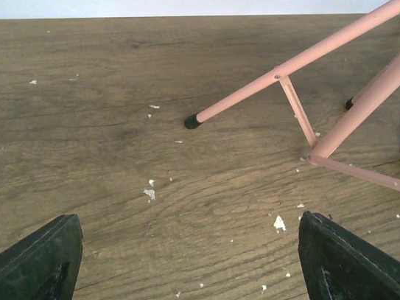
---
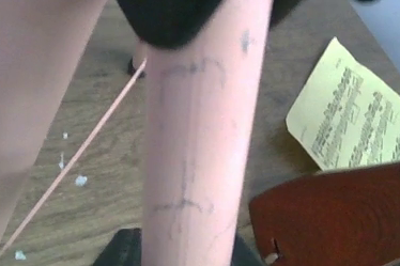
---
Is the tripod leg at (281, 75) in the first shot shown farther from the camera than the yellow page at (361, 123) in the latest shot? no
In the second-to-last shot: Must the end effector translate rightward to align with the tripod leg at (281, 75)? yes
